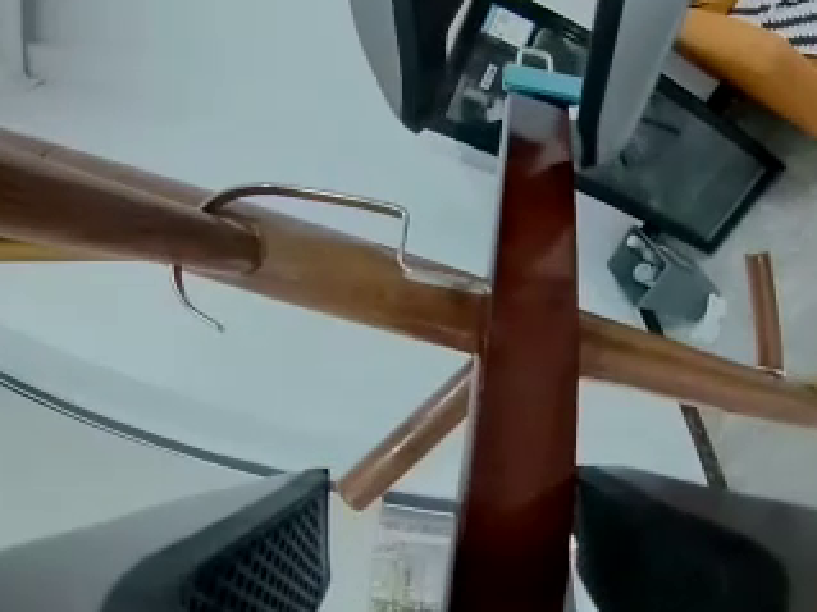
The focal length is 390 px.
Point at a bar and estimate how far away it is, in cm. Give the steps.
Location: (518, 398)
Edges: (476, 386), (578, 398)
Size in the image = sqrt((578 - 476)^2 + (398 - 386)^2) = 103 px
Real size: about 2.9 cm
Distance from the camera = focal length * real size / size in the image = 390 * 2.9 / 103 = 11.0 cm
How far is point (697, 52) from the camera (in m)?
0.797
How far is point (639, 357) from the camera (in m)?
0.171
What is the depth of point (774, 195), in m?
0.970
